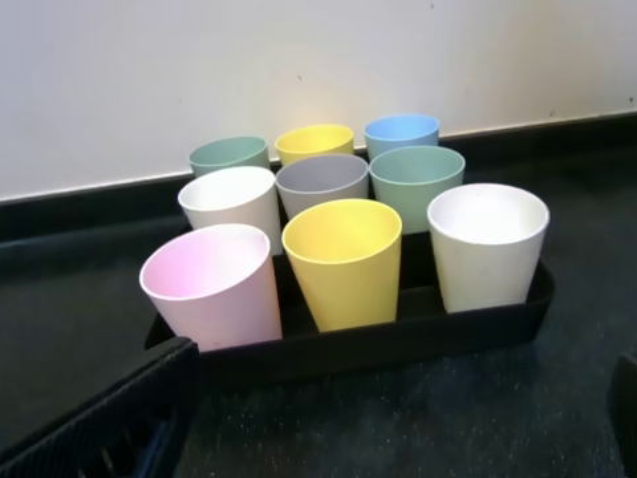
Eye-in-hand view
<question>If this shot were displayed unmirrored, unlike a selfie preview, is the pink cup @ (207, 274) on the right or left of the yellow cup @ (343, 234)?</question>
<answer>Left</answer>
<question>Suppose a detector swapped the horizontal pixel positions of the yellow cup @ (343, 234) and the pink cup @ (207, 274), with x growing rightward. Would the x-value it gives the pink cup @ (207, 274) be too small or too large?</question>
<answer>Too large</answer>
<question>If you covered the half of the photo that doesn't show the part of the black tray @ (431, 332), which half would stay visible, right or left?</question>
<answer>Right</answer>
